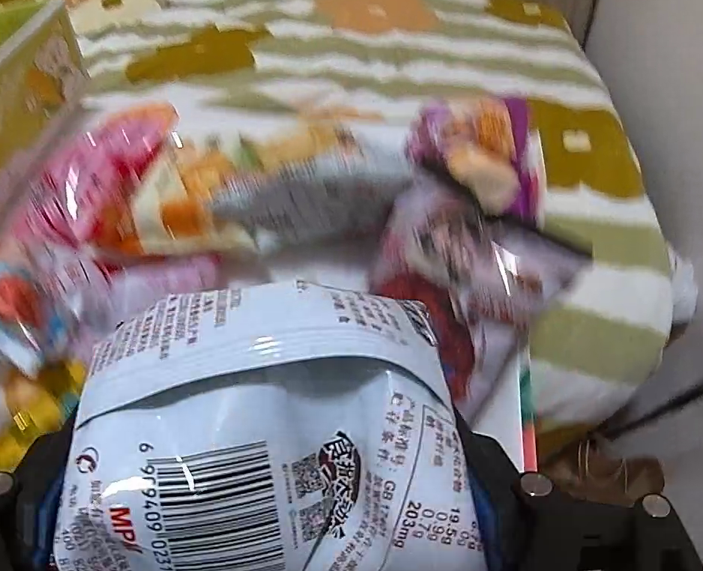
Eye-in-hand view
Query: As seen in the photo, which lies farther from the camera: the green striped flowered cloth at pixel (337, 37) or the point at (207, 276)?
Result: green striped flowered cloth at pixel (337, 37)
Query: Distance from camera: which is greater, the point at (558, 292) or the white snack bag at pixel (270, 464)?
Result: point at (558, 292)
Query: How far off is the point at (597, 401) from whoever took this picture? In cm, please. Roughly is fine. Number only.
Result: 51
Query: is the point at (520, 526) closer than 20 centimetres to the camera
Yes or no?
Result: Yes.
